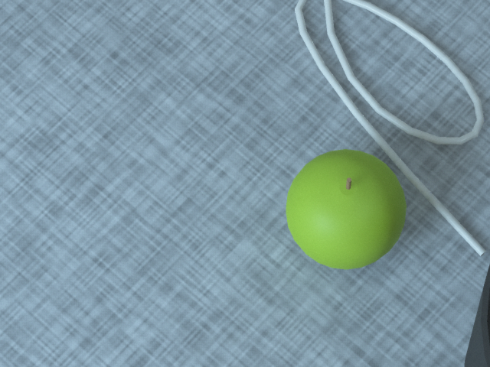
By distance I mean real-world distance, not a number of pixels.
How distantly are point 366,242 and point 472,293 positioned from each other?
0.255 ft

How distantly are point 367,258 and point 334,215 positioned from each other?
0.033 meters

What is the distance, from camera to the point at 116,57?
3.352 feet

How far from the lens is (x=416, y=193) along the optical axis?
3.231 ft

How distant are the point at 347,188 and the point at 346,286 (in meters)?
0.070

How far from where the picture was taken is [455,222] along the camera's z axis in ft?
3.192

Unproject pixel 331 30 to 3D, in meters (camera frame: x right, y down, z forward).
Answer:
(0.051, -0.090, 1.022)

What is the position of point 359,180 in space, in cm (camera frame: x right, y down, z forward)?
(6.1, -0.2, 92.3)

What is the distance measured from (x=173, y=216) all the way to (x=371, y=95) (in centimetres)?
13.6

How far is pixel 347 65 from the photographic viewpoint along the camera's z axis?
1013 mm

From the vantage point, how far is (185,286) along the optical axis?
37.97 inches

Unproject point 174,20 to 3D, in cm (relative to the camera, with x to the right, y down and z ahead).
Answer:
(-4.2, -9.7, 103.1)

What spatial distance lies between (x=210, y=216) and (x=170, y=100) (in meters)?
0.077

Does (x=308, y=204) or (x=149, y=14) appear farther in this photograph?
(x=149, y=14)

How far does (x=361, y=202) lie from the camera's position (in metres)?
0.919

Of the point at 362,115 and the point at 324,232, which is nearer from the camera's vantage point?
the point at 324,232

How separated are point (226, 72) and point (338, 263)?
14.9 centimetres

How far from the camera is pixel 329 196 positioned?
921mm

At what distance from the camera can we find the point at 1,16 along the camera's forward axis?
1.034m

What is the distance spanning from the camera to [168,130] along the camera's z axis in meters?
1.003
